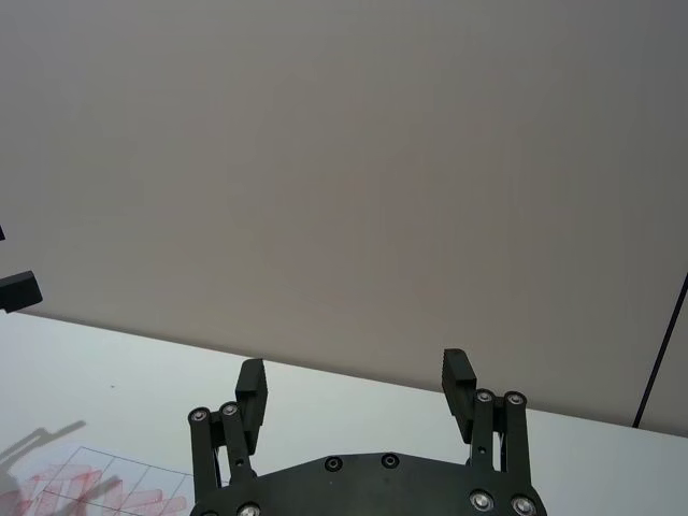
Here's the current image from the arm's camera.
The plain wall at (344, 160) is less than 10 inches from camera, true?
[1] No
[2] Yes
1
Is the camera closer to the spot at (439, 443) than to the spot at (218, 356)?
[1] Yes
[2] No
1
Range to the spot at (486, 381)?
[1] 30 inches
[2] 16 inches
2
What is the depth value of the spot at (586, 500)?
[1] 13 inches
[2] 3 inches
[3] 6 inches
1
